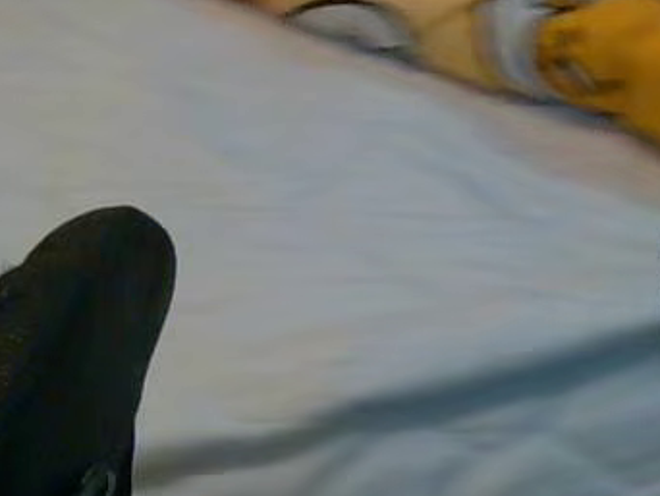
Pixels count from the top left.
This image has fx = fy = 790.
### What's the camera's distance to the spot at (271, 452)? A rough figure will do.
32 centimetres

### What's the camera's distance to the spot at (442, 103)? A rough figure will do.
47 centimetres

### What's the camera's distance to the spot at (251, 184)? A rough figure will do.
41 centimetres

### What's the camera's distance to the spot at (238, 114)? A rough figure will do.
46 centimetres

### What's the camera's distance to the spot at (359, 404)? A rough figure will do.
32 centimetres

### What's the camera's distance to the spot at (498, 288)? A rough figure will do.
36 centimetres

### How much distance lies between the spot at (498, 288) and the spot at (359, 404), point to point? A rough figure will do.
9 centimetres

